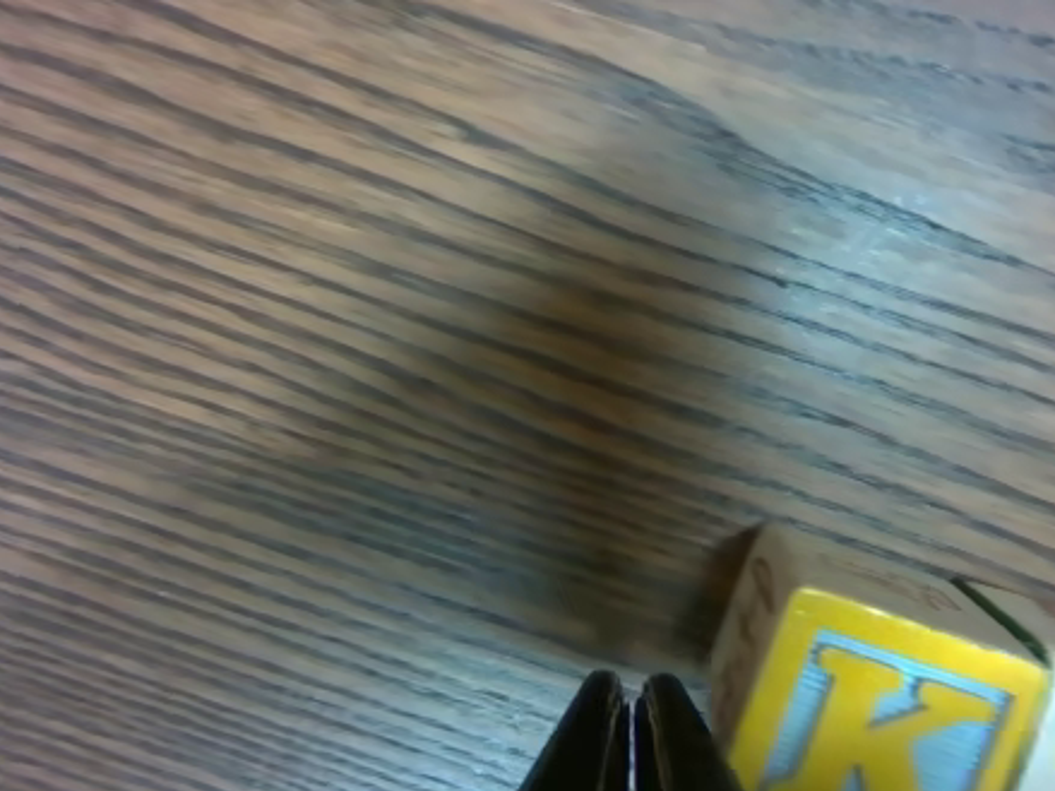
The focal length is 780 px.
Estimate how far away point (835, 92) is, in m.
0.106
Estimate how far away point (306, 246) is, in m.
0.112
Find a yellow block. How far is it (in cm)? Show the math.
Location: (883, 710)
Edges: (741, 683), (1019, 761)
Size in the image = sqrt((1019 - 741)**2 + (761 - 683)**2) = 289 px
Physical size ~ 3.0 cm
Distance from the camera = focal length * physical size / size in the image = 780 * 3.0 / 289 = 8.1 cm
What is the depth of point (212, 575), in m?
0.118
